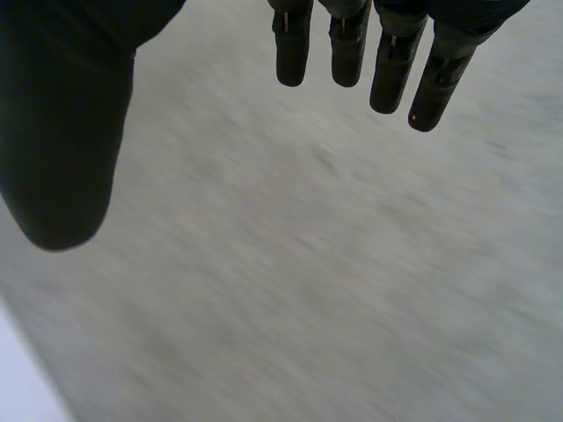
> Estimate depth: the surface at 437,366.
About 21.7 in
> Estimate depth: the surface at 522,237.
About 23.5 in
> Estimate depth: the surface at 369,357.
About 21.7 in
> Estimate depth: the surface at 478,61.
About 26.1 in
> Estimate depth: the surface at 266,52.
About 25.6 in
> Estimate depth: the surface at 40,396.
About 19.2 in
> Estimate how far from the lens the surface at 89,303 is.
About 21.9 in
